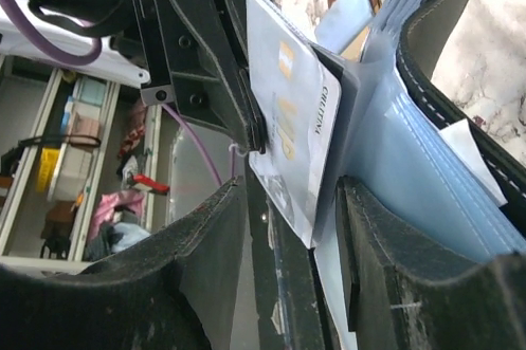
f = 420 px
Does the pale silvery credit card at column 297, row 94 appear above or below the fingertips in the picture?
above

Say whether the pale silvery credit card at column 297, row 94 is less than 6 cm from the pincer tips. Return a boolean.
true

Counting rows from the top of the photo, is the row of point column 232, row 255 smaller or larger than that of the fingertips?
larger

